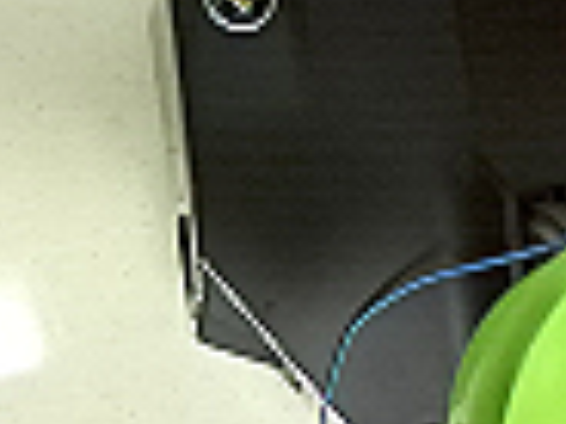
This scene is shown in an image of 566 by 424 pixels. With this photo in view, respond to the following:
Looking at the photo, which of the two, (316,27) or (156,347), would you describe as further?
(156,347)

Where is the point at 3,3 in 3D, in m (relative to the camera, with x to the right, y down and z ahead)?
(-0.326, -0.247, 0.706)

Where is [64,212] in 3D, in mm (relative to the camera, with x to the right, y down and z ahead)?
(-258, 0, 710)

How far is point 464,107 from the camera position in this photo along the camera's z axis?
425 millimetres

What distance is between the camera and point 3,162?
70.8cm

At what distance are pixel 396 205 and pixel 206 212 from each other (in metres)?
0.14

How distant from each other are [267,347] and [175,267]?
0.31 meters

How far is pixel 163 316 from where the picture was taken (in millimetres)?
715

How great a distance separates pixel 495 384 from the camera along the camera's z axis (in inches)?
5.43

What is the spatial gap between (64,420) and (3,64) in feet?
1.42

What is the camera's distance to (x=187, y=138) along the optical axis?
42.3 cm

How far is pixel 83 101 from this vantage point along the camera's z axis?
0.71 metres

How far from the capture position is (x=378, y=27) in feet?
1.43

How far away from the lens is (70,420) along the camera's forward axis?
71.5 cm

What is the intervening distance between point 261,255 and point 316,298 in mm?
51

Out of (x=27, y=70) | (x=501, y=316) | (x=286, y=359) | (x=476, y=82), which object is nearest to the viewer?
(x=501, y=316)

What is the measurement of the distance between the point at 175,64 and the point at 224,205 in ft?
0.37

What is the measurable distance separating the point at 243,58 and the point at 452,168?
18.0 cm

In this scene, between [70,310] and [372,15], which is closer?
[372,15]

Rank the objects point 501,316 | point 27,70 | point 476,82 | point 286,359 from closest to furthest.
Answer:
point 501,316 < point 286,359 < point 476,82 < point 27,70

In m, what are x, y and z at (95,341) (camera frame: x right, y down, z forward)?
(-0.224, 0.157, 0.713)

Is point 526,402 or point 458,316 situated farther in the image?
point 458,316

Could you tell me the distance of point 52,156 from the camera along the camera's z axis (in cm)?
70.9
